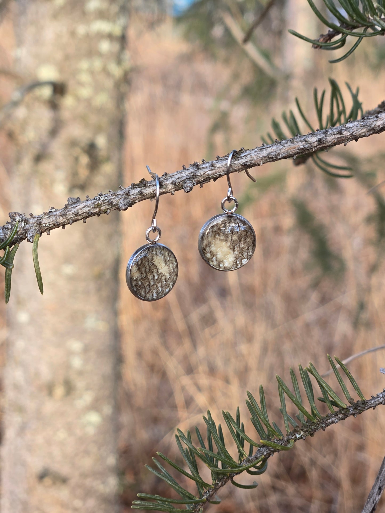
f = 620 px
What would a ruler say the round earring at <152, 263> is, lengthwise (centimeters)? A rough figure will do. 3 cm
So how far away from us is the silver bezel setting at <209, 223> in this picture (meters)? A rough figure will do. 0.15 m
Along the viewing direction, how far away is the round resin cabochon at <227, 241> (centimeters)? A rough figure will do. 15 cm
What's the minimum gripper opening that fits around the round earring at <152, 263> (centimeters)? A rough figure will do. 1 cm
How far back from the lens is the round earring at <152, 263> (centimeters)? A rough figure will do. 15 cm
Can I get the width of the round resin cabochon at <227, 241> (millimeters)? 14 mm
